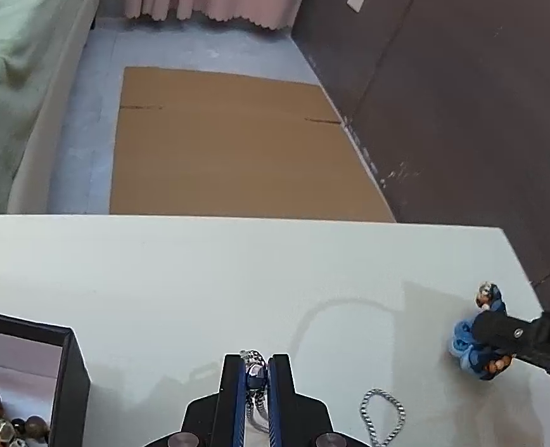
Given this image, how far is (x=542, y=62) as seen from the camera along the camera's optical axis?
564 millimetres

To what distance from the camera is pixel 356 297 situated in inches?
9.10

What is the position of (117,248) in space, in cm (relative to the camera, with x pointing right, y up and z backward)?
(-8.7, -1.3, -20.4)

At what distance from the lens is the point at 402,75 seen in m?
0.969

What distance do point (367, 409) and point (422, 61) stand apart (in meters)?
0.931

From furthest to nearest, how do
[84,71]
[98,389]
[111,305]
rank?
[84,71] → [111,305] → [98,389]

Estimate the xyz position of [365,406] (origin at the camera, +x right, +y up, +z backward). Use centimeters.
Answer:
(4.9, -9.6, -18.7)

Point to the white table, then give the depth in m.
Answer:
(137,281), 0.195 m

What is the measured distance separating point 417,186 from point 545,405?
75.9 centimetres

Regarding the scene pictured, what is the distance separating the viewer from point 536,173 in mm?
604

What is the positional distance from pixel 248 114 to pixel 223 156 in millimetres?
220

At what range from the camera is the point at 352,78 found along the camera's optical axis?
1.196 meters

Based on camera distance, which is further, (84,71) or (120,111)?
(84,71)

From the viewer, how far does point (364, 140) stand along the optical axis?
114.4cm

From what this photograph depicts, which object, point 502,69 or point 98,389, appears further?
point 502,69

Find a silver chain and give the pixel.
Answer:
(384,421)

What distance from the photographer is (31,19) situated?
1.349ft

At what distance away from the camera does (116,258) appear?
200mm

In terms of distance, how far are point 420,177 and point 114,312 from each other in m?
0.874
